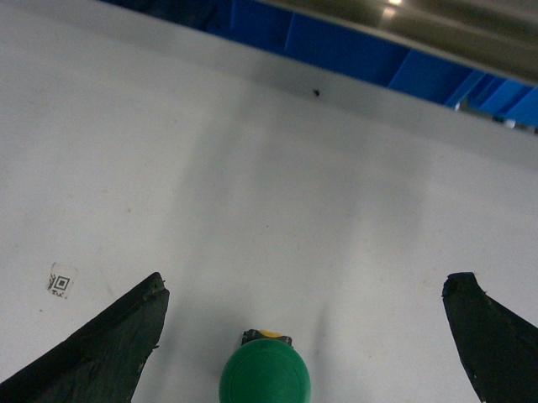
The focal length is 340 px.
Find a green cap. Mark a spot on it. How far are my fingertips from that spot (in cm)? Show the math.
Where the fingertips would meet: pixel (303, 283), depth ~ 10.1 cm
Green cap: pixel (265, 380), depth ~ 13.9 cm
Forward = object depth - fingertip depth = 13.9 - 10.1 = 3.8 cm
Right of the fingertips ~ -1.3 cm
Down from the fingertips ~ 4.9 cm
Straight-line distance = sqrt(forward**2 + right**2 + down**2) = sqrt(3.8**2 + (-1.3)**2 + 4.9**2) = 6.3 cm
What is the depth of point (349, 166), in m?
0.261
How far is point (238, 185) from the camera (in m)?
0.250
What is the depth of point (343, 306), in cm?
22.6
